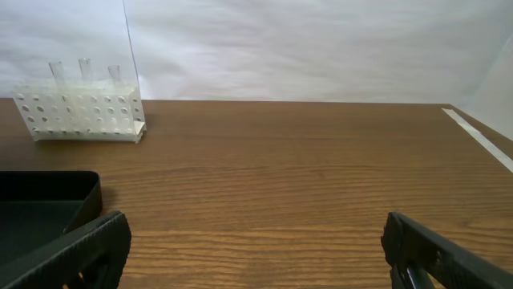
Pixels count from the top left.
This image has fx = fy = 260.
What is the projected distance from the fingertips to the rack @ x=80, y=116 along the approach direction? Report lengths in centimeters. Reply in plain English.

The along-axis distance from the fingertips to the rack @ x=80, y=116 works out to 29.5 cm.

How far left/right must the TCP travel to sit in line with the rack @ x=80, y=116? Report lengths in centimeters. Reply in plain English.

The left/right displacement of the rack @ x=80, y=116 relative to the tool tip is 30.8 cm left.

